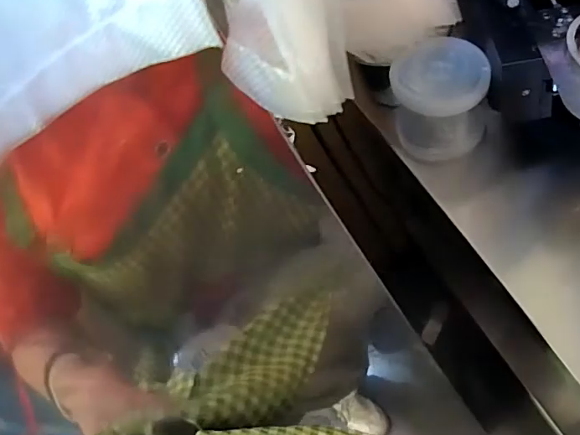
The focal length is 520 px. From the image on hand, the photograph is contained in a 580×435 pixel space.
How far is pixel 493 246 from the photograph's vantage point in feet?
2.422

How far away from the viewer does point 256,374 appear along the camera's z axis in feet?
1.014

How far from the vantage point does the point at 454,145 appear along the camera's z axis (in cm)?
64.5

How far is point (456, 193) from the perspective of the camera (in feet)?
2.299

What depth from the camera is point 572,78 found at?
1.469 ft

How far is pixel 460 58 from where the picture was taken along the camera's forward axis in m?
0.566

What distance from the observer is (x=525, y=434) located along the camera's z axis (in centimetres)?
101.9

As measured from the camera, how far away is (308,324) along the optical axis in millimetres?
364

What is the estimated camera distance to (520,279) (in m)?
0.752
